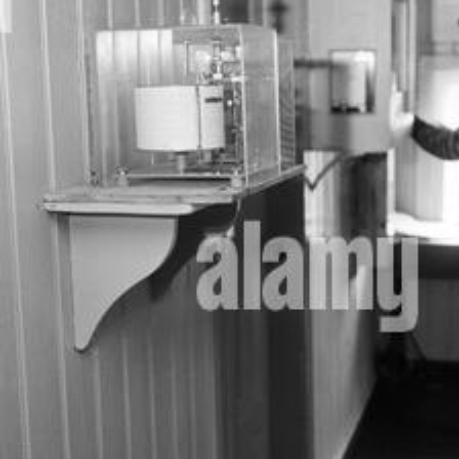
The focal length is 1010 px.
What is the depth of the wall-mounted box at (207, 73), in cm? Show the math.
Opposite edges: (88, 104), (294, 105)
Physical size ≈ 31.8 cm
Size in pixels = √((294 - 88)² + (105 - 104)²) = 206 px
Depth = focal length × physical size / size in pixels = 1010 × 31.8 / 206 = 155.9 cm
